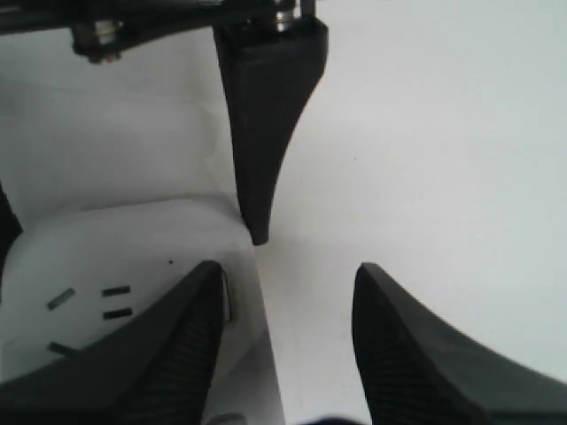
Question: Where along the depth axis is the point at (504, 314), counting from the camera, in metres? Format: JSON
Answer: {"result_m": 0.182}

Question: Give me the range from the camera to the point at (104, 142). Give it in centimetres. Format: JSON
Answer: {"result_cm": 17.1}

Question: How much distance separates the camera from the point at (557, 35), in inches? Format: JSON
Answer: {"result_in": 9.6}

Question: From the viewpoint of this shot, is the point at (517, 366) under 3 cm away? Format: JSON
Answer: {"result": false}

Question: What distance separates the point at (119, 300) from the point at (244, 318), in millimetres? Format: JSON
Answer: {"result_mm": 37}

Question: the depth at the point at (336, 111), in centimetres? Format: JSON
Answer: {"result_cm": 20.0}

